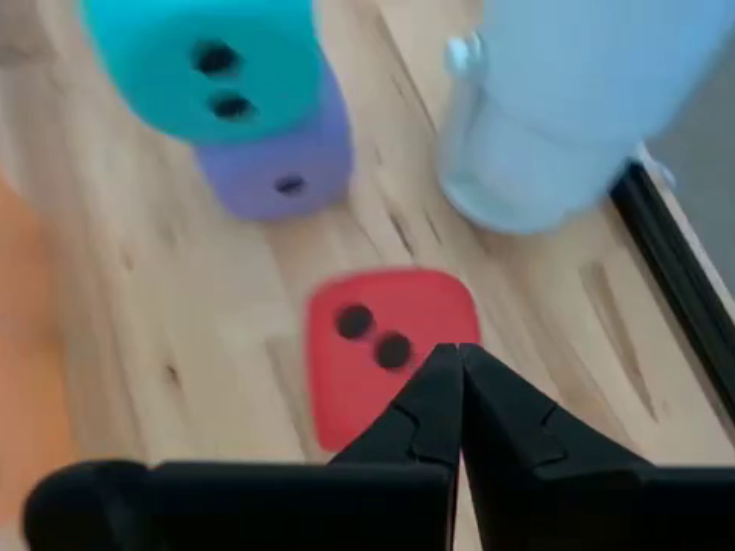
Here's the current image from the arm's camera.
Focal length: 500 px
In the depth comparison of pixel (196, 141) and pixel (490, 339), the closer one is pixel (196, 141).
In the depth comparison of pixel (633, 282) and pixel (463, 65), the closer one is pixel (463, 65).
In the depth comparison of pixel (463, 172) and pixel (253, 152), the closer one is pixel (253, 152).
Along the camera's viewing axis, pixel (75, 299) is 0.30m out.
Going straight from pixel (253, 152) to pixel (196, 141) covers 0.03m.
